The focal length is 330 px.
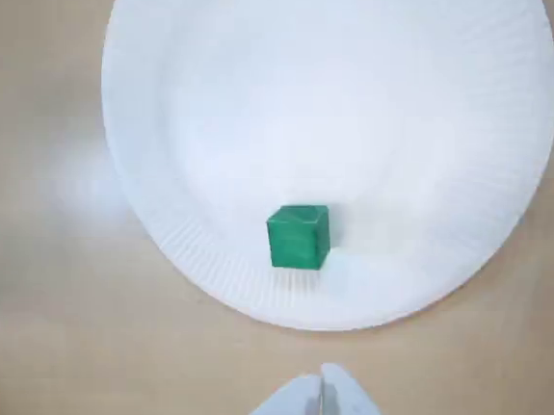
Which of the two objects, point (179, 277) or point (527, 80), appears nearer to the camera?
point (527, 80)

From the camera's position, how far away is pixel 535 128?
0.128 metres

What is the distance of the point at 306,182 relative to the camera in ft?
0.525

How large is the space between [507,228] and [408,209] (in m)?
0.034

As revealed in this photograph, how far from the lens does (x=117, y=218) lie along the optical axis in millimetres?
188

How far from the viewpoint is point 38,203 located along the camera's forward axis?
201mm

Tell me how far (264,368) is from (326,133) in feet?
0.441

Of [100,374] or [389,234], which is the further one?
[100,374]

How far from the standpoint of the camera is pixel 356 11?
0.141m

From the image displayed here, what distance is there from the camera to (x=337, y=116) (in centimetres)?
15.0

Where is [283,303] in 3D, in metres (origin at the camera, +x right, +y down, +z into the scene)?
(0.003, 0.048, 0.164)

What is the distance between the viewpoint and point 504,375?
159 mm

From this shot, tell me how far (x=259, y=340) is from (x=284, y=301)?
0.038 m

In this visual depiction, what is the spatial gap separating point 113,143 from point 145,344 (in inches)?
5.06

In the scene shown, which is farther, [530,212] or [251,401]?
[251,401]

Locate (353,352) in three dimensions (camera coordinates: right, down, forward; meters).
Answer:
(0.039, 0.075, 0.173)

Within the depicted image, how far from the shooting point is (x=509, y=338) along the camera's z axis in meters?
0.155

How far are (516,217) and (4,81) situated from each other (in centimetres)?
27.1

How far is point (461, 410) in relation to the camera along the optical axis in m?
0.167

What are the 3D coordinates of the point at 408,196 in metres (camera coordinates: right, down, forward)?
(0.055, -0.004, 0.150)

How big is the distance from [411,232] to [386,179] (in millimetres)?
25
